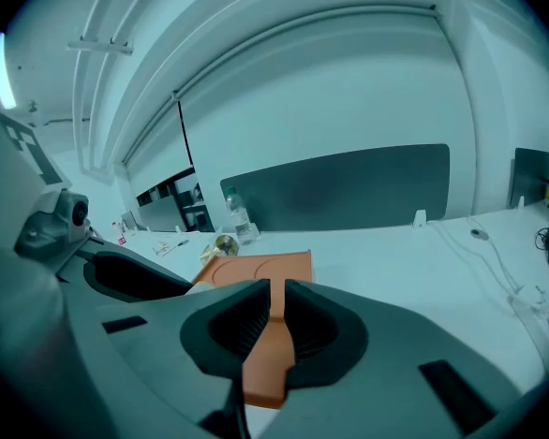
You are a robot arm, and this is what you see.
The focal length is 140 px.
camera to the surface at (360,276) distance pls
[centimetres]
approx. 28.1 cm
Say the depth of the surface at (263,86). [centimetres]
approx. 55.5 cm
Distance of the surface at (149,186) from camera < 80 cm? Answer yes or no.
no
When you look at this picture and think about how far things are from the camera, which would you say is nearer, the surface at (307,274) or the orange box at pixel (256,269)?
the surface at (307,274)
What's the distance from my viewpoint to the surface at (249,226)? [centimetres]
approx. 53.0 cm
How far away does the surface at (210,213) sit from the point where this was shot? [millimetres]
approx. 1081 mm
